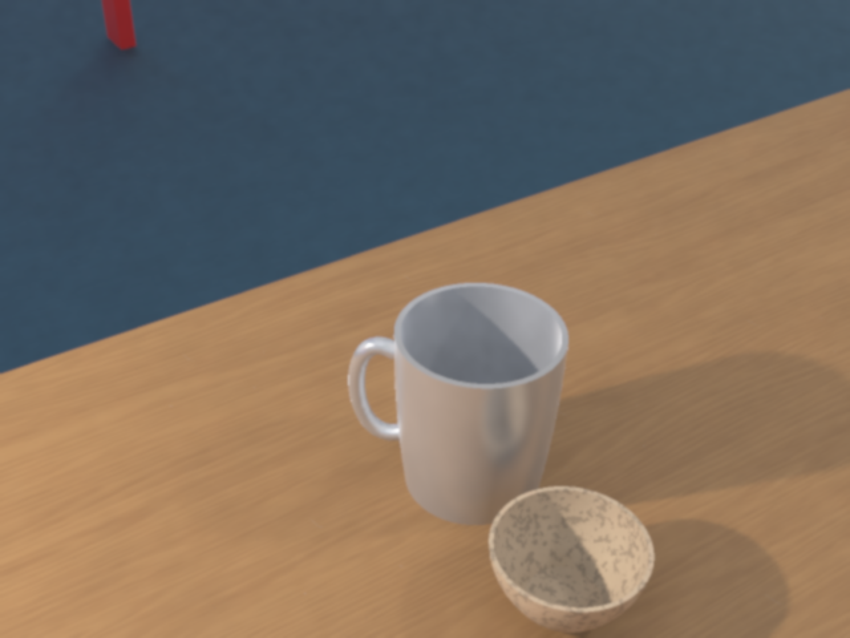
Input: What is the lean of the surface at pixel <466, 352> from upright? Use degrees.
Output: 3 deg
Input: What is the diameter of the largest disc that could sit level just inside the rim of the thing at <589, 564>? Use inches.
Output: 3.2 inches
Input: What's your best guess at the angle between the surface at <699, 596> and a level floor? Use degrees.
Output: 0 deg
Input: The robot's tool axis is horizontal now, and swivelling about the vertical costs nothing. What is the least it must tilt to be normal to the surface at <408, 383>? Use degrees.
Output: 1 deg
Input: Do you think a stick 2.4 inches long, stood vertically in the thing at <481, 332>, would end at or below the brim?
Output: yes
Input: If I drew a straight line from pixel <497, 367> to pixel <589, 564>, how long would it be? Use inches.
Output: 5.2 inches
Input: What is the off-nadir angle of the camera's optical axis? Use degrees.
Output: 54 deg
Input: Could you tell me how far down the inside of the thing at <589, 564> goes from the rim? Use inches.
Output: 1.6 inches
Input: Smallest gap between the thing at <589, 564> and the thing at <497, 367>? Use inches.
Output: 0.7 inches
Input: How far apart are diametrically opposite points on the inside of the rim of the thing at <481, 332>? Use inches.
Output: 3.5 inches
